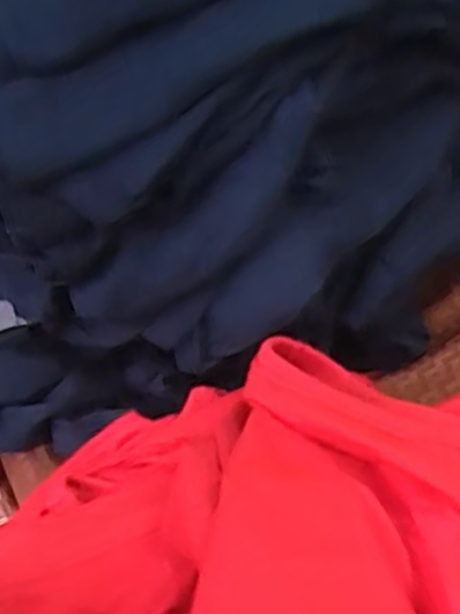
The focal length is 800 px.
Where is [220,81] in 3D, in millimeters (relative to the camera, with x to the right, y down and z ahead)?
(-6, -119, 457)

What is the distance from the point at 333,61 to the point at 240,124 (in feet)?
0.23

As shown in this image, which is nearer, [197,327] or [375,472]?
[375,472]

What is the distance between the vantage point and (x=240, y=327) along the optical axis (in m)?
0.52

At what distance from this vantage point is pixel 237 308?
51.5 centimetres

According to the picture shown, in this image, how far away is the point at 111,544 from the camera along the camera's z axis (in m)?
0.40

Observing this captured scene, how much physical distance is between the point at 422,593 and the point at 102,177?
0.876 feet

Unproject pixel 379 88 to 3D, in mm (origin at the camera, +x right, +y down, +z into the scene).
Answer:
(95, -136, 543)

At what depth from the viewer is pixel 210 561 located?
1.113 feet

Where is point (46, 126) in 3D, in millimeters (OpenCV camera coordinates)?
(-101, -97, 457)

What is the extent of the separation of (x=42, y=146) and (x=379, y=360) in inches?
11.31

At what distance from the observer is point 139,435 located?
1.647 feet

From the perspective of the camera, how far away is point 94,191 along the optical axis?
44.3 centimetres

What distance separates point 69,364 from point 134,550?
0.573 feet

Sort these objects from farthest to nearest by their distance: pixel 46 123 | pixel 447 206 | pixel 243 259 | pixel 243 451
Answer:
pixel 447 206 > pixel 243 259 > pixel 46 123 > pixel 243 451

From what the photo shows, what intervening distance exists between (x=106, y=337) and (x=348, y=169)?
18.9 centimetres

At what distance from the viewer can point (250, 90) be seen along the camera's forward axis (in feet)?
1.55

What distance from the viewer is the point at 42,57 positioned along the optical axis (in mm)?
440

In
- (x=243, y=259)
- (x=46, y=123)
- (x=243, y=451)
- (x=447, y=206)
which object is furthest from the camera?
(x=447, y=206)

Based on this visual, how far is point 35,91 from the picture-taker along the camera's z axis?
17.26 inches

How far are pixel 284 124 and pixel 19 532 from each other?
0.930 feet

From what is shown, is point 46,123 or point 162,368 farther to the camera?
point 162,368
